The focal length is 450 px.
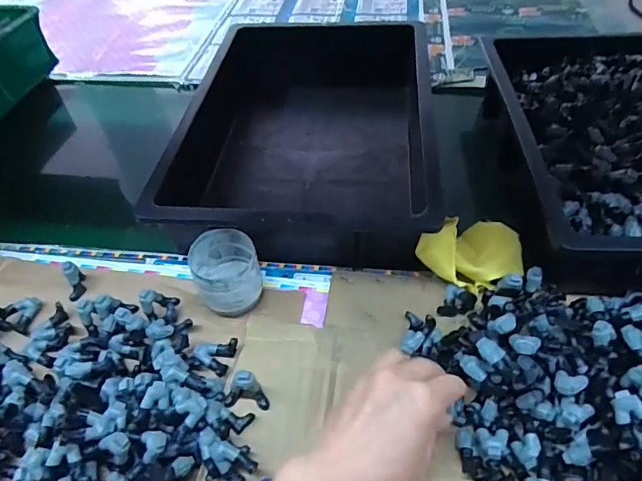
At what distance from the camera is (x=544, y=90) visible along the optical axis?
2.031ft

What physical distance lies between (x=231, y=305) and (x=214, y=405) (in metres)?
0.107

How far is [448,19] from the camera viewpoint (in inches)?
36.32

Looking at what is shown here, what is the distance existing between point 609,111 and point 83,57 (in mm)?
917

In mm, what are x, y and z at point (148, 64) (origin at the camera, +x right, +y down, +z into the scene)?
(-330, -338, 878)

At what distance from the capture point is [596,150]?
504 millimetres

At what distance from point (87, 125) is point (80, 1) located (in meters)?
0.442

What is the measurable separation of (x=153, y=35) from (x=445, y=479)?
38.13 inches

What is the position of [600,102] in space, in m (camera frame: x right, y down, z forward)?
(0.353, -0.174, 0.576)

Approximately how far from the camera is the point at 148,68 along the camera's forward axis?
0.861 m

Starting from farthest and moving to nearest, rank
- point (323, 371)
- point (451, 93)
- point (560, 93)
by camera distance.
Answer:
1. point (451, 93)
2. point (560, 93)
3. point (323, 371)

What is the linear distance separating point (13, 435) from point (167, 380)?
14.1cm

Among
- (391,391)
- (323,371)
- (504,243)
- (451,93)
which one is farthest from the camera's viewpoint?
(451,93)

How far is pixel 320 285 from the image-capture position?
48.7 centimetres

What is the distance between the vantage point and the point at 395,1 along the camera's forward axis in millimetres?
992

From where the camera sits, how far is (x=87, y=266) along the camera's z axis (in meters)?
0.522

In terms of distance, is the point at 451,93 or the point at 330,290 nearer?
the point at 330,290

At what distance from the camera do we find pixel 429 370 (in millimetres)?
341

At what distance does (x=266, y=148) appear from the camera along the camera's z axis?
0.664 metres

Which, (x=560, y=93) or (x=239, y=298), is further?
(x=560, y=93)

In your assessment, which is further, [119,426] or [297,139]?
[297,139]

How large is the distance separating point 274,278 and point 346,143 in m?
0.258

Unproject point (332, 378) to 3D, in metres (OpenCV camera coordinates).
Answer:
(0.011, 0.125, 0.409)
